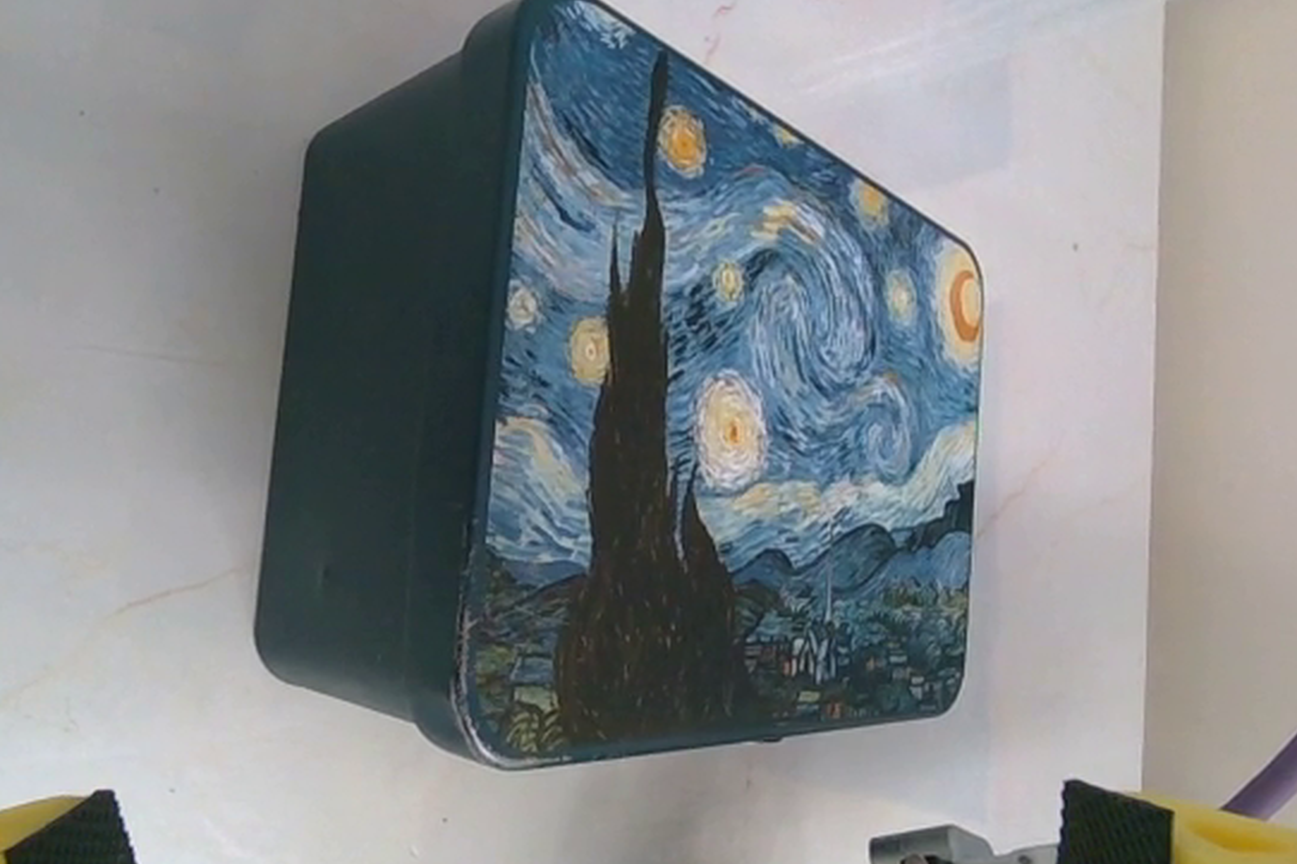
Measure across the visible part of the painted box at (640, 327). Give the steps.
Actual size ≈ 12.6 cm
Endpoints: (599, 757), (667, 50)
Size in pixels = √((667 - 599)² + (757 - 50)²) = 710 px
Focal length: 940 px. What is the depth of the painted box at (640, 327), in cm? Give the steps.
Distance = focal length · actual size / size in pixels = 940 · 12.6 / 710 = 16.7 cm
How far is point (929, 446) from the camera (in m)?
0.242
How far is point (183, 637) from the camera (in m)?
0.184
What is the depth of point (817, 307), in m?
0.205
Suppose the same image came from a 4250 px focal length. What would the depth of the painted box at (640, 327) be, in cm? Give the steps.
Distance = focal length · actual size / size in pixels = 4250 · 12.6 / 710 = 75.4 cm
